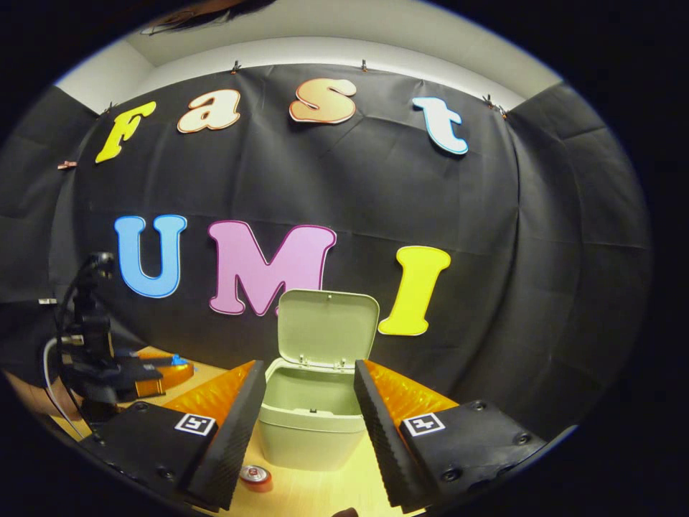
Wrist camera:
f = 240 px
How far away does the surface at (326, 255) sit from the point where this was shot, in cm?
58 centimetres.

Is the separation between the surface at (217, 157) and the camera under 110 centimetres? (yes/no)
Yes.

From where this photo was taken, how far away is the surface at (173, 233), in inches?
21 inches.

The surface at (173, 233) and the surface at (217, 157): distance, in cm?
28 centimetres.

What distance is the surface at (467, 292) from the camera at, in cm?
63 centimetres.

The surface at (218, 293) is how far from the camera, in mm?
572 millimetres.

